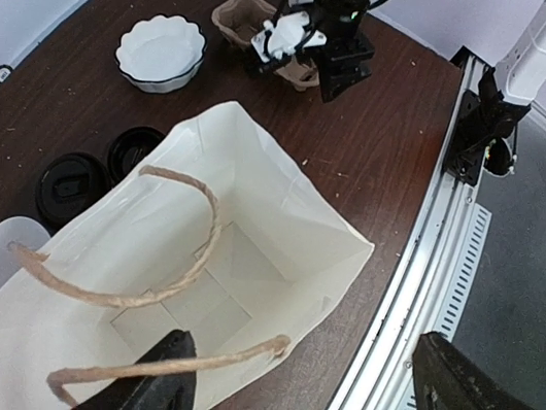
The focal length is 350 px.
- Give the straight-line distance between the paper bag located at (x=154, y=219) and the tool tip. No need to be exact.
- 19 cm
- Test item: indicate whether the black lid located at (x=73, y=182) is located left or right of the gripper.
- left
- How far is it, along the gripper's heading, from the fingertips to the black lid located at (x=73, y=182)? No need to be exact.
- 20 cm
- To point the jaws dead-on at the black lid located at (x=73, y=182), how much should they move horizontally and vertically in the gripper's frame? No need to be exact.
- 23 cm to the left, then 4 cm down
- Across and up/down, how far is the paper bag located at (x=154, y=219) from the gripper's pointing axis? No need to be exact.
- 11 cm to the left, then 5 cm down
